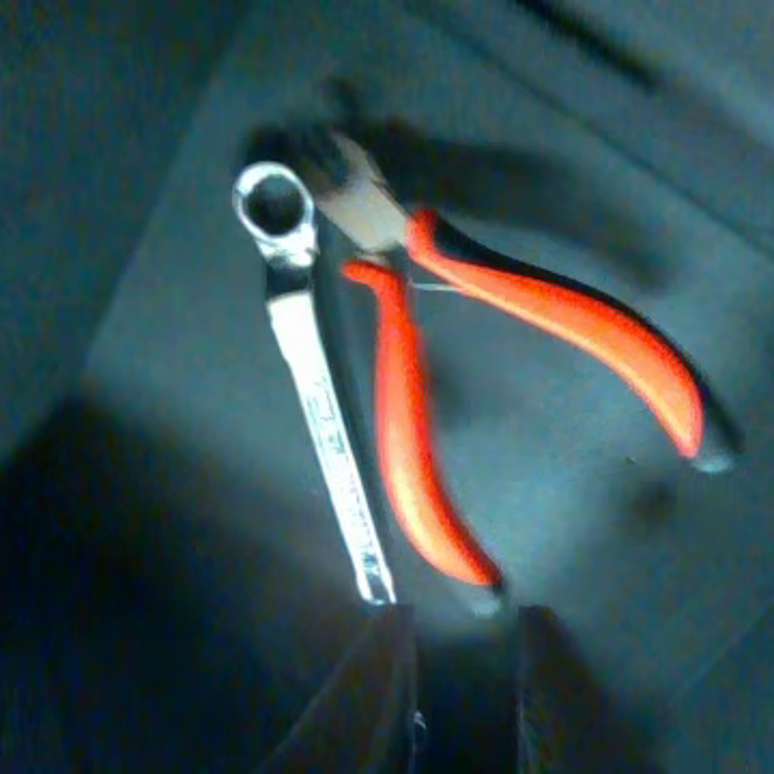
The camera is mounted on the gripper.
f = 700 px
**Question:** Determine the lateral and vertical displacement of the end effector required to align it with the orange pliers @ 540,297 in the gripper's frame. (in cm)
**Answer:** right: 1.6cm, up: 2.6cm

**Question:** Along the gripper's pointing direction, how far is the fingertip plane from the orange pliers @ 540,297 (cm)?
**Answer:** about 7.2cm

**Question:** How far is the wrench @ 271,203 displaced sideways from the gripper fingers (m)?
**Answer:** left: 0.045m

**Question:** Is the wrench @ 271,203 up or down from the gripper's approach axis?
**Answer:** up

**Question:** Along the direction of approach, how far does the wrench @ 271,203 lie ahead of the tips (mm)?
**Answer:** about 92mm

